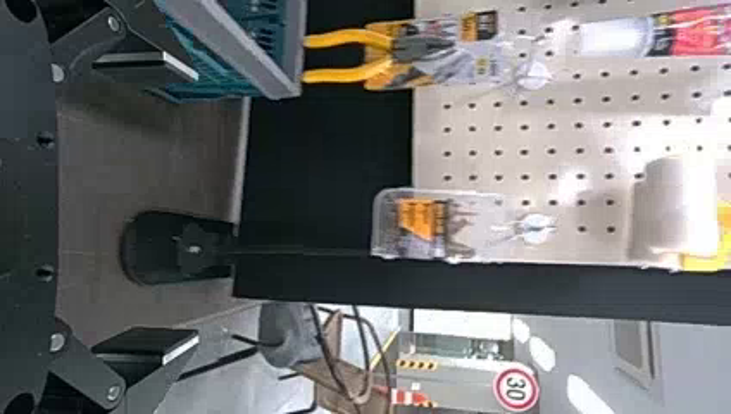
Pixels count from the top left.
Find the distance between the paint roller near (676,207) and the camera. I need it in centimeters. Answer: about 29.5 centimeters
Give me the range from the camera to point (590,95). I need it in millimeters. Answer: about 421 millimeters
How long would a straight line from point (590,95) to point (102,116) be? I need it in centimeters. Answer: about 50.8 centimeters
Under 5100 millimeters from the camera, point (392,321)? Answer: yes
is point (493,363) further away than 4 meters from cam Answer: no
